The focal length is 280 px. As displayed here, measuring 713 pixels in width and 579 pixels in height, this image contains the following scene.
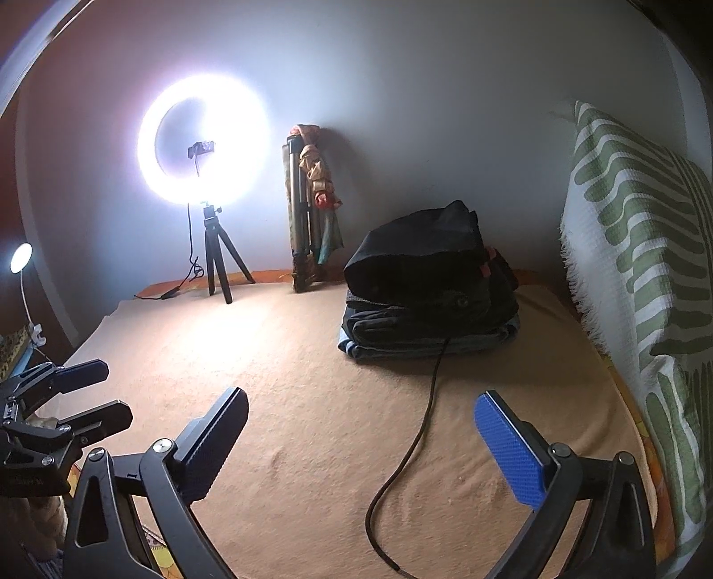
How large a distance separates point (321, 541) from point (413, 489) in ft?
0.312

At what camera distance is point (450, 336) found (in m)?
0.327

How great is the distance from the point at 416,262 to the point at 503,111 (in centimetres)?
40.7

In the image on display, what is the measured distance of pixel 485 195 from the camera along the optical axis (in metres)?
0.478

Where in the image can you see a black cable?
(429, 405)

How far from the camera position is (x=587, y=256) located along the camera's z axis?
13.85 inches

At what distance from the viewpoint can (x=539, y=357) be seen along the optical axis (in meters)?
0.319

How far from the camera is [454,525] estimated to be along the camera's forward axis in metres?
0.169

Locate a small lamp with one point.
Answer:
[20,258]

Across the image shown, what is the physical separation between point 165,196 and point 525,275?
2.572 feet

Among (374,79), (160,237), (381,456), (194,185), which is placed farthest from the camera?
(160,237)

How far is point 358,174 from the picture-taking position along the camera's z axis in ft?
1.630

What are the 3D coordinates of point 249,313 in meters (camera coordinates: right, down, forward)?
(-0.208, 0.008, 0.482)

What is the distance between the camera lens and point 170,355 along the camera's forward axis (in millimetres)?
390

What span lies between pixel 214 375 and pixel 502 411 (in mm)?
375

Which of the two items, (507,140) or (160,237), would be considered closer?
(507,140)

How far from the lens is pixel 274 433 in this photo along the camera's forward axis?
26.7cm

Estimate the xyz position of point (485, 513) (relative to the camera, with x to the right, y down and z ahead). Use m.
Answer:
(0.108, 0.179, 0.173)

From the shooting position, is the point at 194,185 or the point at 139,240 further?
the point at 139,240
